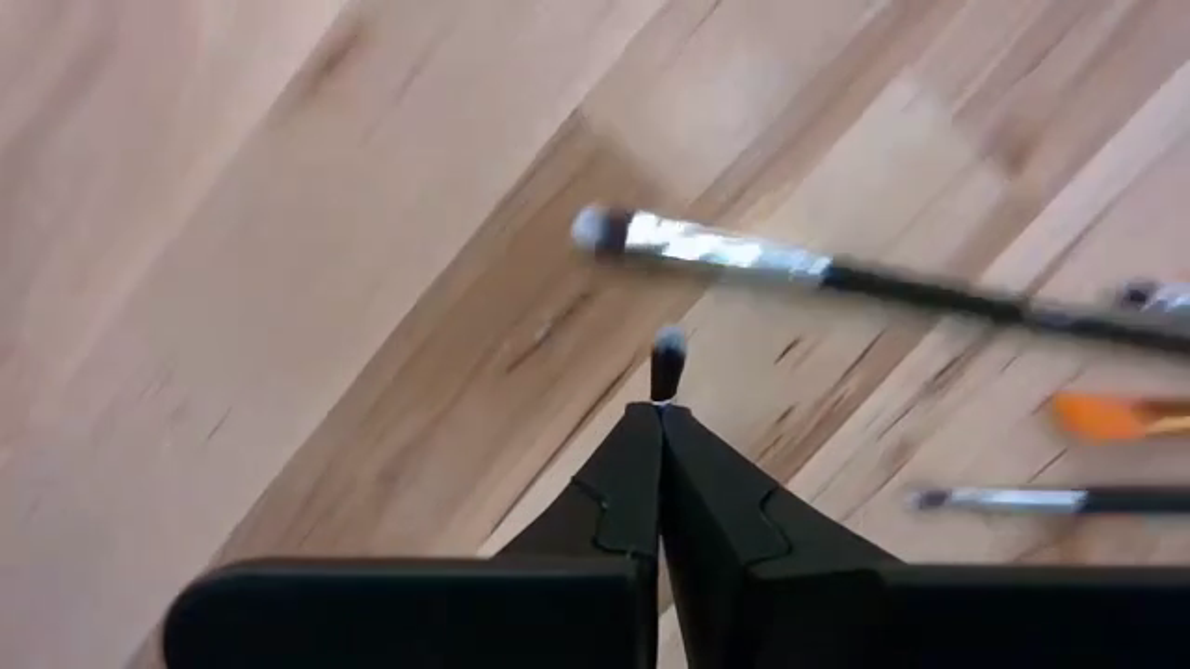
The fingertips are 2.0cm off the table.
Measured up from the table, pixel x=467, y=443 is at 0.0cm.
